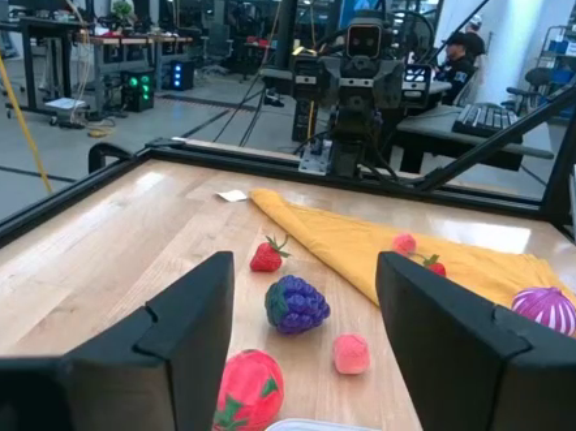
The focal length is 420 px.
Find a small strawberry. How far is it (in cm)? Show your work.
Pixel: (265, 262)
Opposite edges: (267, 239), (271, 271)
Apparent size = sqrt((271 - 267)^2 + (271 - 239)^2) = 32 px
True size ≈ 3.6 cm
Distance = focal length * true size / apparent size = 420 * 3.6 / 32 = 47.2 cm
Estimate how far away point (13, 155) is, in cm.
300.3
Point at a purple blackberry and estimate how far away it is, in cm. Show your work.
Pixel: (297, 307)
Opposite edges: (272, 285), (314, 327)
Apparent size = sqrt((314 - 272)^2 + (327 - 285)^2) = 59 px
True size ≈ 5.1 cm
Distance = focal length * true size / apparent size = 420 * 5.1 / 59 = 36.3 cm
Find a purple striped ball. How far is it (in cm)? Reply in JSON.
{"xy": [541, 302], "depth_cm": 39.4}
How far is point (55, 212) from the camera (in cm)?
53.3
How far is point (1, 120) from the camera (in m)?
3.781
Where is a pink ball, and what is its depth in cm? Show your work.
Pixel: (352, 360)
Opposite edges: (351, 333), (351, 374)
Apparent size = 374 - 333 = 41 px
True size ≈ 3.1 cm
Distance = focal length * true size / apparent size = 420 * 3.1 / 41 = 31.8 cm
